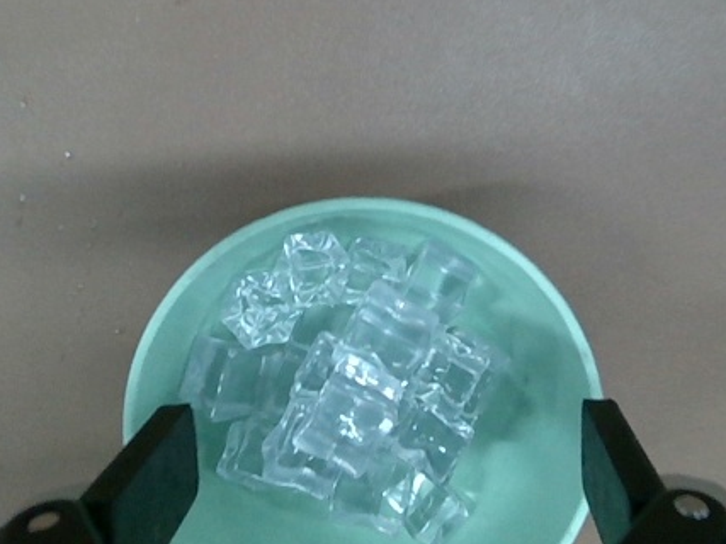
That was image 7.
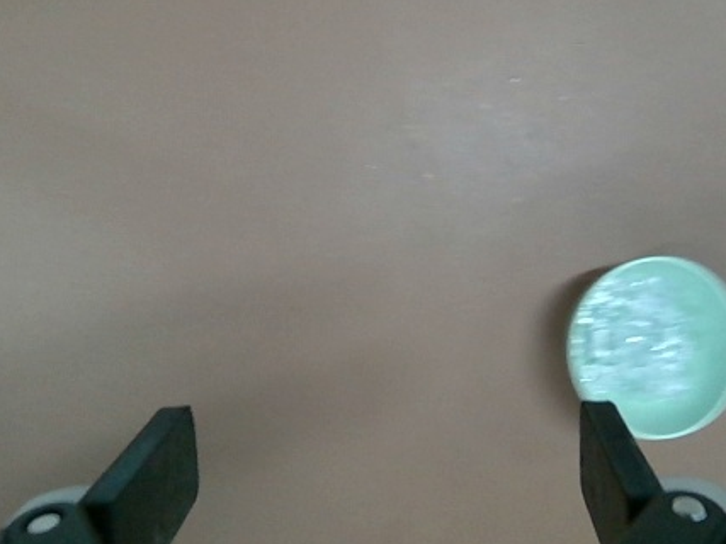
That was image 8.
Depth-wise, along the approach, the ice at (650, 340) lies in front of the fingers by 33.9 centimeters.
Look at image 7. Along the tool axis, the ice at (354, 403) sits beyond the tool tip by 4.5 centimeters.
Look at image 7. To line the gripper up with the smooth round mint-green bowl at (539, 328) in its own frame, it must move 1.0 centimeters up.
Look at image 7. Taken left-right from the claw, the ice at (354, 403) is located 1.4 centimeters left.
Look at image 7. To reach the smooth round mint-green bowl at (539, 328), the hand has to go right.
